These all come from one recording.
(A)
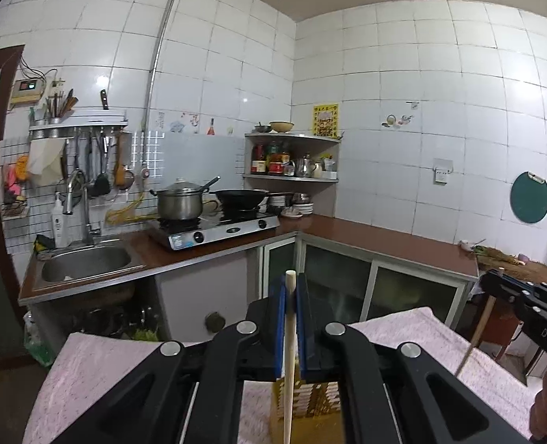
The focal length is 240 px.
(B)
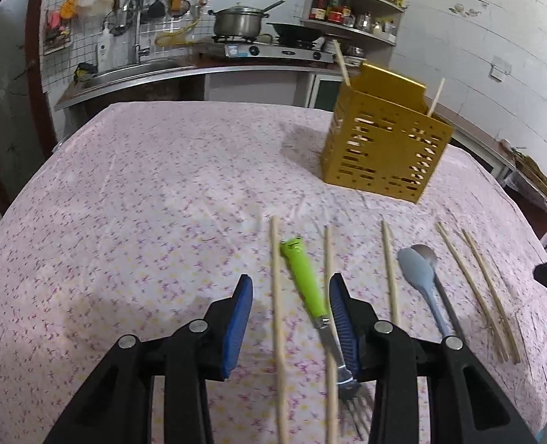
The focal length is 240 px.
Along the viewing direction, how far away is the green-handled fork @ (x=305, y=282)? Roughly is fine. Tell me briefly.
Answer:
The scene depth at the green-handled fork @ (x=305, y=282) is 0.2 m.
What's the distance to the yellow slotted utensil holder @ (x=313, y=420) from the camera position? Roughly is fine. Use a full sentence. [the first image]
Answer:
The range from the camera to the yellow slotted utensil holder @ (x=313, y=420) is 0.2 m.
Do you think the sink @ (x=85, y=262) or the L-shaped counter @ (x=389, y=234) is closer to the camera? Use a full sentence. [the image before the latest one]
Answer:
Between the sink @ (x=85, y=262) and the L-shaped counter @ (x=389, y=234), the one closer to the camera is the sink.
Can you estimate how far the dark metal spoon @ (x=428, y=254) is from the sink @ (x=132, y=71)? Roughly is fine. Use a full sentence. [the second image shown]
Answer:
Taking depth into account, the sink @ (x=132, y=71) and the dark metal spoon @ (x=428, y=254) are 1.2 m apart.
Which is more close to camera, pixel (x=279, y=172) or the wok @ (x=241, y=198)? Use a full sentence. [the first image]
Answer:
Comparing how far pixel (x=279, y=172) and the wok @ (x=241, y=198) are from the camera, the nearer is the wok @ (x=241, y=198).
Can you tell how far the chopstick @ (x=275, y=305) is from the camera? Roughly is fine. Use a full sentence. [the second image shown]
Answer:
Judging by eye, the chopstick @ (x=275, y=305) is 0.2 m from the camera.
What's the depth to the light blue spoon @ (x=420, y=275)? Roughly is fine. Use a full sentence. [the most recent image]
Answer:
Measured from the camera, the light blue spoon @ (x=420, y=275) is 0.2 m away.
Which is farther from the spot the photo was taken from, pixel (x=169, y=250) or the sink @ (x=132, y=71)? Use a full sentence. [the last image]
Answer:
Of the two, pixel (x=169, y=250) and the sink @ (x=132, y=71), the farther is the sink @ (x=132, y=71).
